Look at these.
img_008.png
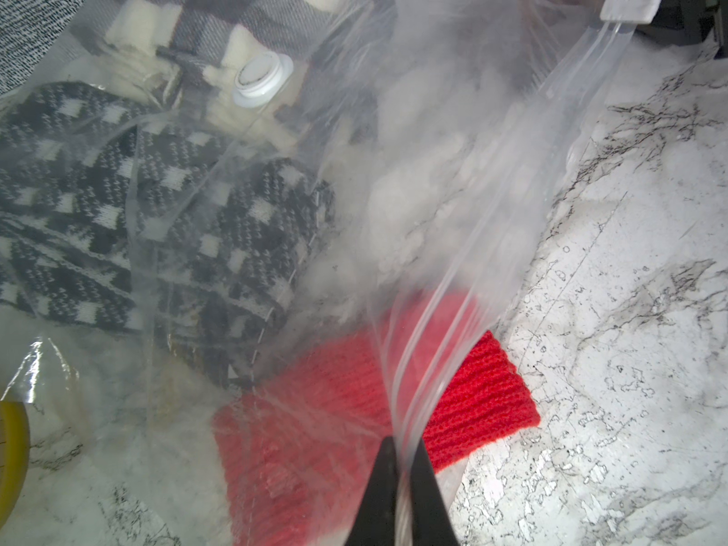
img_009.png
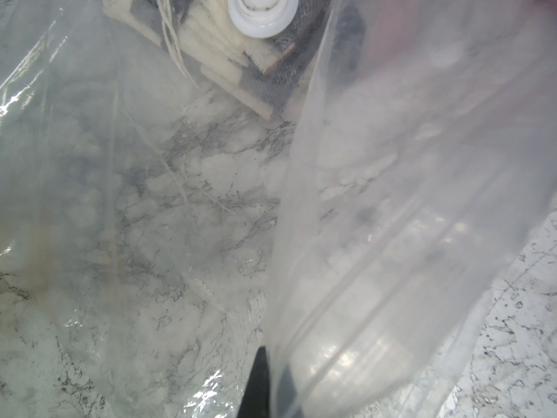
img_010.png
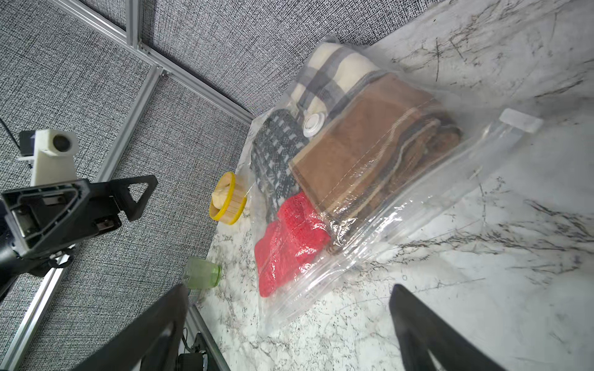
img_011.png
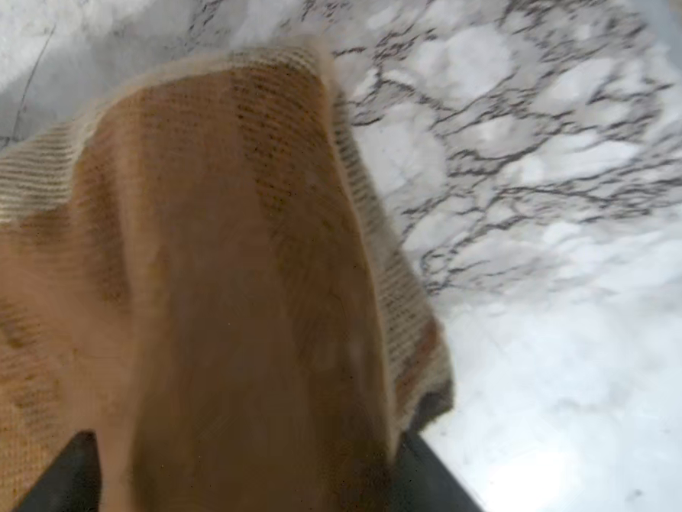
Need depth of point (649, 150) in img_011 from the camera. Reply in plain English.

That's 17.5 cm.

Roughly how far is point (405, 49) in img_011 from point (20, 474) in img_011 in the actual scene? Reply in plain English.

They're about 16.3 cm apart.

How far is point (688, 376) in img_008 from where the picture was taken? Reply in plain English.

About 21.4 cm.

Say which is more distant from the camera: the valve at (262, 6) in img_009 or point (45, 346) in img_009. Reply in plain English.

My answer is point (45, 346) in img_009.

